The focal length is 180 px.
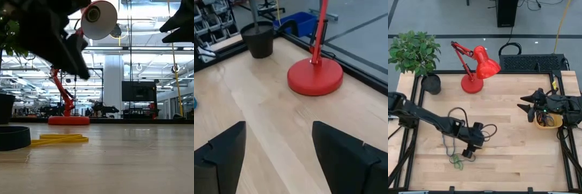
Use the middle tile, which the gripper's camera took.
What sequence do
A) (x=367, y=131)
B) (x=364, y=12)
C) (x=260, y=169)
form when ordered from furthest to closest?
(x=364, y=12)
(x=367, y=131)
(x=260, y=169)

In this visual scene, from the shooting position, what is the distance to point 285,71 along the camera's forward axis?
539 mm

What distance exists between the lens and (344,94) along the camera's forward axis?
1.453 feet

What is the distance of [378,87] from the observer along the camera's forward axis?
43.6 centimetres

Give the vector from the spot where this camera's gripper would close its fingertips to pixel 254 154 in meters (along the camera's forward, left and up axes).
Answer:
(0.231, 0.065, -0.096)

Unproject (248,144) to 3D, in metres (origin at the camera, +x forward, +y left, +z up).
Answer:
(0.358, 0.090, -0.101)

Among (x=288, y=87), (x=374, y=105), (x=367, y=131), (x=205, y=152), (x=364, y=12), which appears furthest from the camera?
(x=364, y=12)

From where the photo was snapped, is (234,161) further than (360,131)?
No

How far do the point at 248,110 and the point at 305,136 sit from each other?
0.518 feet

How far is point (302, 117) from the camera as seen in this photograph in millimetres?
401

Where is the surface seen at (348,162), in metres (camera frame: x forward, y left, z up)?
(0.074, -0.023, -0.026)

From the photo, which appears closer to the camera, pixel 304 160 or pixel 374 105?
pixel 304 160

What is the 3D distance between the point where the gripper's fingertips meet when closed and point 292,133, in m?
0.268

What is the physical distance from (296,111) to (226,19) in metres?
1.947

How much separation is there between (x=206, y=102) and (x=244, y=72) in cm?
15.7

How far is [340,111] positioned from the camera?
40.6cm

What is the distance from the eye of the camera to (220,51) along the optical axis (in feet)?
2.122

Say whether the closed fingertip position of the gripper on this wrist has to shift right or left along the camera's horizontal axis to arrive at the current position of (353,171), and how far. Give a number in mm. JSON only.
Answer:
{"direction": "right", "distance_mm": 32}

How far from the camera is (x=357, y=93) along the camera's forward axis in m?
0.440

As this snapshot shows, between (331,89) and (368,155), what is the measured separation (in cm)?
38.5

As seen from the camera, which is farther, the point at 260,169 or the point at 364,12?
the point at 364,12

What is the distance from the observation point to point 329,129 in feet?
0.311

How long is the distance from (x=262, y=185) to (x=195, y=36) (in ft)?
1.759

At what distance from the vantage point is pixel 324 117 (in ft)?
1.303

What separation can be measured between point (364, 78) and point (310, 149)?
0.770ft

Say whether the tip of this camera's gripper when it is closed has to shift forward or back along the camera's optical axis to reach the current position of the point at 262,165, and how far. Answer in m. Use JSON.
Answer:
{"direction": "forward", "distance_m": 0.214}

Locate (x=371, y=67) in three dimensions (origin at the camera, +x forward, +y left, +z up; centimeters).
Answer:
(180.1, -75.2, 28.4)
